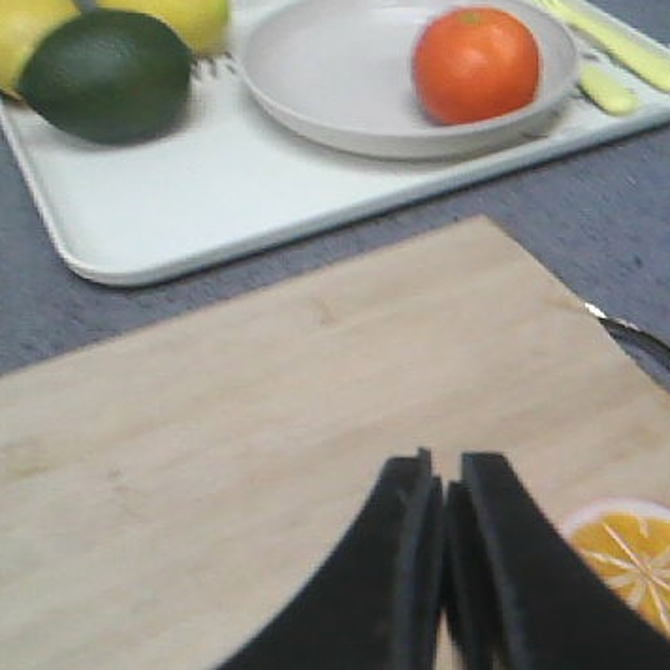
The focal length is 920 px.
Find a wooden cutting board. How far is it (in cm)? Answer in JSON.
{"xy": [72, 531], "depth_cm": 29.4}
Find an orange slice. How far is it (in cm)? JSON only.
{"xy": [650, 550], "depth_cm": 28.6}
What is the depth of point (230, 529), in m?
0.296
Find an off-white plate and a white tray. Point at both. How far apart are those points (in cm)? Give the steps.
Off-white plate: pixel (326, 68), depth ≈ 58.2 cm
White tray: pixel (230, 187), depth ≈ 47.4 cm
Gap across the image ≈ 9.5 cm
Depth gap = 58.2 - 47.4 = 10.8 cm
Total distance = sqrt(gap across the image^2 + depth gap^2) = sqrt(9.5^2 + 10.8^2) = 14.4 cm
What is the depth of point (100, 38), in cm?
46.6
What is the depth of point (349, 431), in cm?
32.8
